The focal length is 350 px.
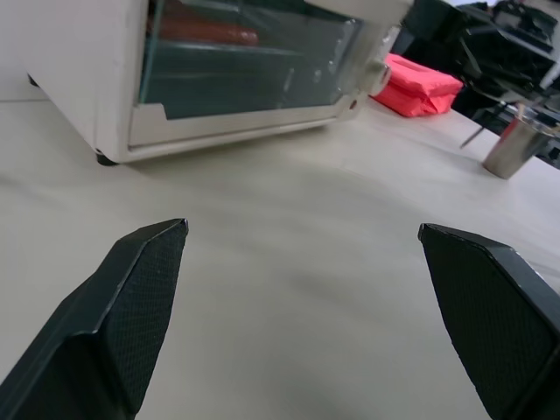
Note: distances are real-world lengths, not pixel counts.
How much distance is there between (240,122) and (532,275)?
10.39 inches

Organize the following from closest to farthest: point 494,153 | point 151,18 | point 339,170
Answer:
point 151,18 → point 339,170 → point 494,153

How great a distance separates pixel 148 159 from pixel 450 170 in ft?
1.335

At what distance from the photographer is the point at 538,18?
0.248 meters

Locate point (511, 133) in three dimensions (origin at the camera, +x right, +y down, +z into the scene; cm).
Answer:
(35.5, -11.9, 52.3)

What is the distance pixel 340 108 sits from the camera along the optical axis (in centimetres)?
42.4

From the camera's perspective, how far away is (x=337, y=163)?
39.4 cm

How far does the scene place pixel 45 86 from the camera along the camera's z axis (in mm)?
259

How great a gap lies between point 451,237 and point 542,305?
0.027 m

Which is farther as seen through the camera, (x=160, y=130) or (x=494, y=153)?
(x=494, y=153)

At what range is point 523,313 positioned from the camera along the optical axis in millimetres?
62

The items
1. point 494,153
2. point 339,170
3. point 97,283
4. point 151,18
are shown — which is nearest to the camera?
point 97,283

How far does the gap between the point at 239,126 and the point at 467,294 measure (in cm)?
25.5

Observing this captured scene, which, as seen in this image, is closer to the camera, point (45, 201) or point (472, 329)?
point (472, 329)

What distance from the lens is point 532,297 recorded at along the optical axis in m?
0.062

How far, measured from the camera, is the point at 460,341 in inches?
3.10

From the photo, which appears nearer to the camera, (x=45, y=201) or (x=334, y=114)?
(x=45, y=201)

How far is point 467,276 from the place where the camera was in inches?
3.07

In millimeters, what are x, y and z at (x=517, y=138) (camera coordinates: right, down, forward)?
(360, -110, 517)

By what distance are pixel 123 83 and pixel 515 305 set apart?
209mm

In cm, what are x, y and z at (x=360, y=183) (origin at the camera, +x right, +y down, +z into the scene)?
(8.8, -3.0, 37.7)

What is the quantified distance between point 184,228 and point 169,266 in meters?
0.016

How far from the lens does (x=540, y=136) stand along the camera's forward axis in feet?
1.634
